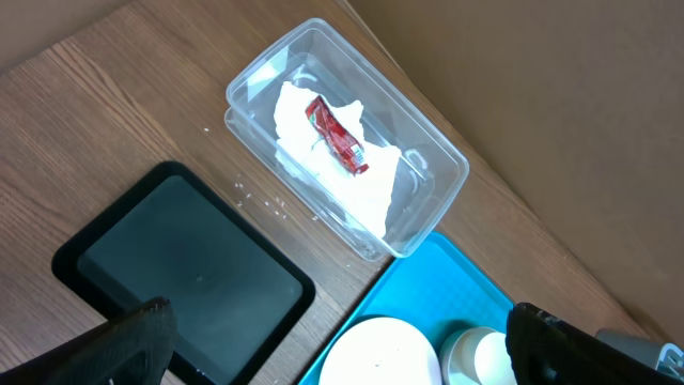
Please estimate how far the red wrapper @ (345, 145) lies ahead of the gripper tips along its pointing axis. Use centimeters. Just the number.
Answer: 43.8
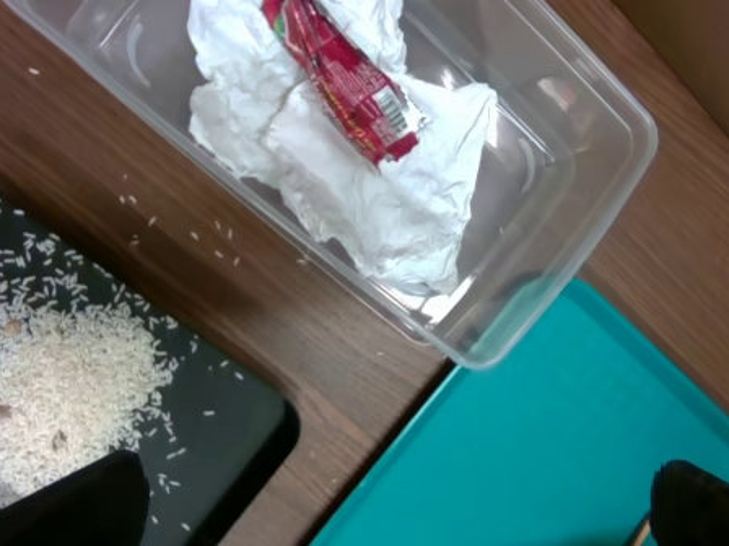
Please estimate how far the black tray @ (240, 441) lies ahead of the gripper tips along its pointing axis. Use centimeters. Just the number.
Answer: 21.9
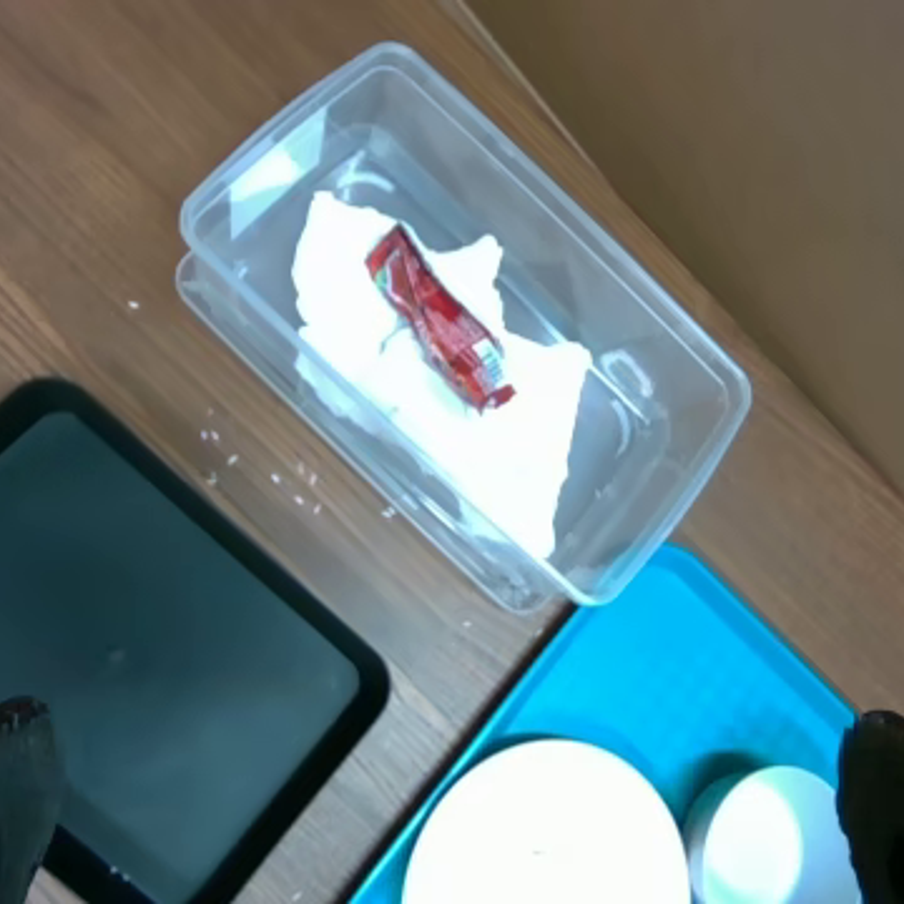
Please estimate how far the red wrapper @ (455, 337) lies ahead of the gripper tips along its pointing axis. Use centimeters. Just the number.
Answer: 43.8
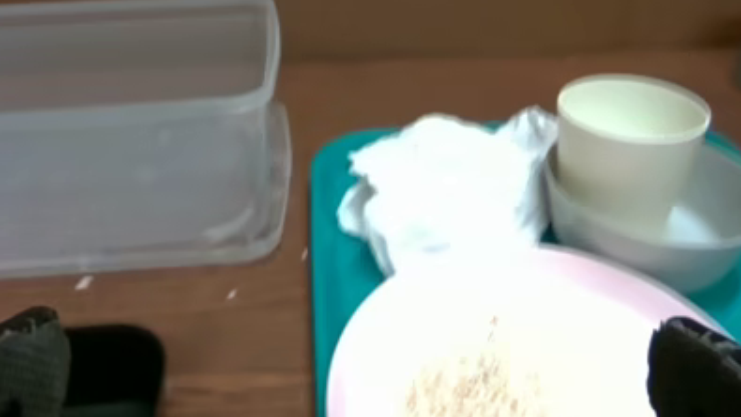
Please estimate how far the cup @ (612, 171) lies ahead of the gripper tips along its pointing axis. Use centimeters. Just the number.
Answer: 20.3
